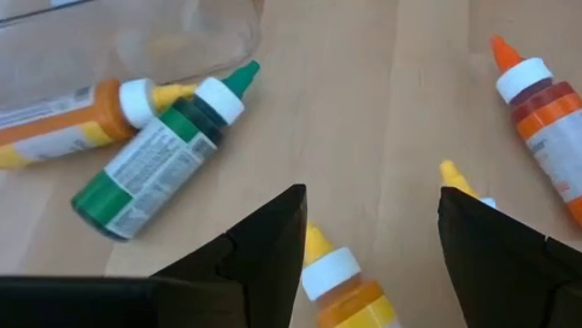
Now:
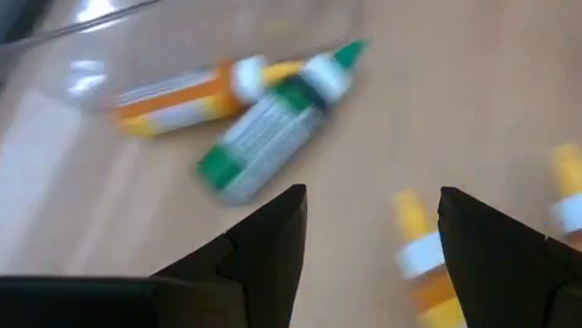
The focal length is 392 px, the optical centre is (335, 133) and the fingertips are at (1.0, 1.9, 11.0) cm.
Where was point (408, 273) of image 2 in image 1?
[313, 294]
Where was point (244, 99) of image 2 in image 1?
[129, 124]
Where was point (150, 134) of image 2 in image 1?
[16, 166]
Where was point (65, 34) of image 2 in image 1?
out of view
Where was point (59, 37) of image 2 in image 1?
out of view
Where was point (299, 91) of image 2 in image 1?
[189, 116]
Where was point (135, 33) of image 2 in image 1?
[0, 48]
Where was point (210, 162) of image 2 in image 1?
[91, 193]
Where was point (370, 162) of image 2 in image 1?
[268, 186]
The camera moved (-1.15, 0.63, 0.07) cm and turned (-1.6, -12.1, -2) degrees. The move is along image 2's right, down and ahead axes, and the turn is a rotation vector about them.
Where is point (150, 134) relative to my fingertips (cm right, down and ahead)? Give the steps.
Same point in image 1: (16, 166)
Lens distortion: small, but there's too little parallax to triangulate reliably
Depth by eye ≈ 25.0 cm
Right of the camera = (x − centre x) × depth ÷ focal length = (150 − 335) × 25.0 ÷ 392 = -11.8 cm
Down from the camera = (y − centre y) × depth ÷ focal length = (134 − 133) × 25.0 ÷ 392 = 0.1 cm
From the fingertips = (right, down, depth) − fingertips = (-11.8, 0.1, 25.0) − (1.0, 1.9, 11.0) = (-12.8, -1.8, 14.0) cm
Is that point where the fingertips would close? no
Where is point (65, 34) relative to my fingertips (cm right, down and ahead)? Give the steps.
Same point in image 1: out of view, so can't triangulate
Depth by eye ≈ 20.0 cm
Right of the camera ≈ -13.9 cm
Down from the camera ≈ -5.2 cm
From the fingertips = (right, down, depth) − fingertips = (-13.9, -5.2, 20.0) − (1.0, 1.9, 11.0) = (-14.9, -7.1, 9.0) cm
Is that point where the fingertips would close? no
